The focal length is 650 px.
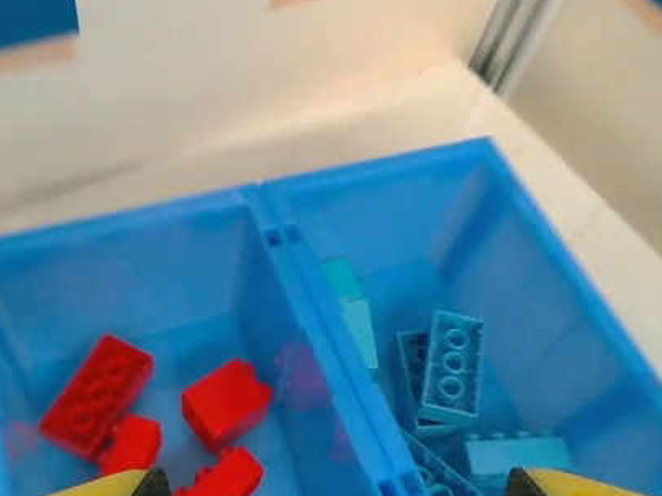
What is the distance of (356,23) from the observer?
1.655 feet

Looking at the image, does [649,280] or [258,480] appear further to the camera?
[649,280]

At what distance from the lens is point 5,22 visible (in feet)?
1.101

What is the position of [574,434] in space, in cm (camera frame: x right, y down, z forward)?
(14.2, 10.9, 37.2)

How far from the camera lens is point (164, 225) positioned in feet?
1.065

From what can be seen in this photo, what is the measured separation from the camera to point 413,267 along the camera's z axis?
0.465 m

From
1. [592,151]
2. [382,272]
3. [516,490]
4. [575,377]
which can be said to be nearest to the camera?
[516,490]

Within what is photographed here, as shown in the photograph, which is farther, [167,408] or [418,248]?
[418,248]

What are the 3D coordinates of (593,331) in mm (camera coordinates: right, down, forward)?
(141, 45, 345)

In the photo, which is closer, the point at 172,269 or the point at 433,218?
the point at 172,269

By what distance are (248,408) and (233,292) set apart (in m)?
0.076

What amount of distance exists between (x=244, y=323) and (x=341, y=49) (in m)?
0.246

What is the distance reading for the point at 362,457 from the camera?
271mm

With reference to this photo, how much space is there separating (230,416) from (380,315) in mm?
135

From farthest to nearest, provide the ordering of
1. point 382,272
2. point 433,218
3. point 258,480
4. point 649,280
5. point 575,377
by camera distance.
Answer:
point 649,280, point 382,272, point 433,218, point 575,377, point 258,480

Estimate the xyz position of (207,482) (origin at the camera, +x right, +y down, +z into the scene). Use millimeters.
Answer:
(-63, 120, 325)

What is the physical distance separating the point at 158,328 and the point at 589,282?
25.3 centimetres

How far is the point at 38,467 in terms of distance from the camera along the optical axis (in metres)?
0.304

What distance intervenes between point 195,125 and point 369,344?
217 mm

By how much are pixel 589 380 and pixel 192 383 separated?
0.229m

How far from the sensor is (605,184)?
60.8 cm

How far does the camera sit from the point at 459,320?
1.301 feet

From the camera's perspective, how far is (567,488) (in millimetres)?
81
